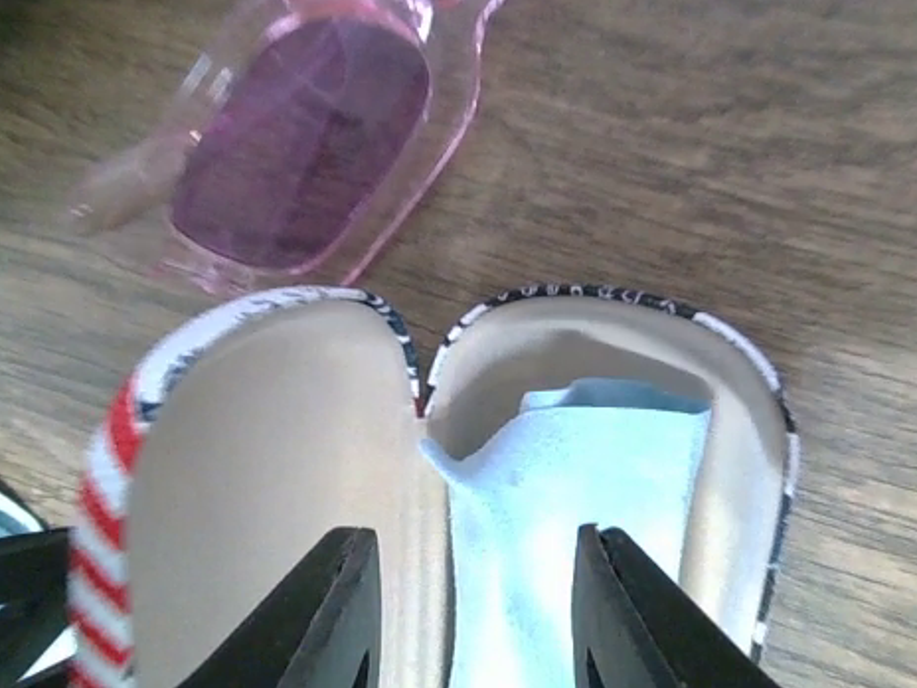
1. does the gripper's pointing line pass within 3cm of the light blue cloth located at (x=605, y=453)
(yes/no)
Yes.
